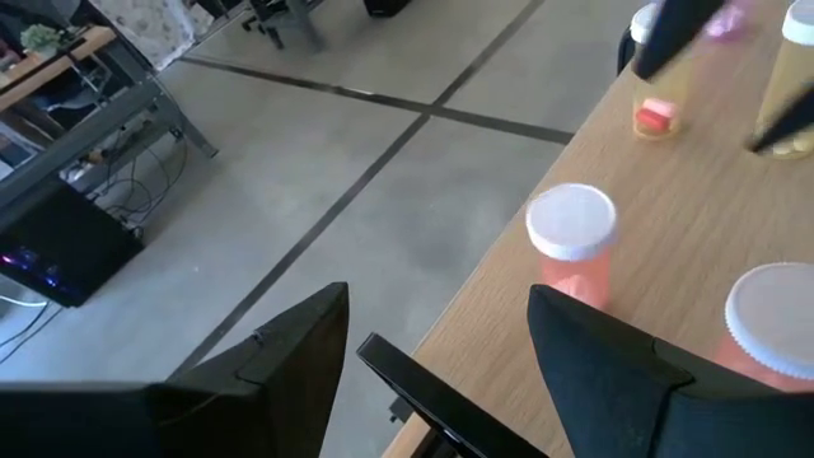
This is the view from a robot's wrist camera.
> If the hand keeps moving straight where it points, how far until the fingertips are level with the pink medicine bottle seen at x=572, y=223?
1.4 inches
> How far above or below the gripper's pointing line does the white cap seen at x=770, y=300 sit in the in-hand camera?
up by 0.3 inches
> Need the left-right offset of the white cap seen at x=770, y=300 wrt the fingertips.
right by 2.9 inches
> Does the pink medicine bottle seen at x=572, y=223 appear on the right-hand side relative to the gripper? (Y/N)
Y
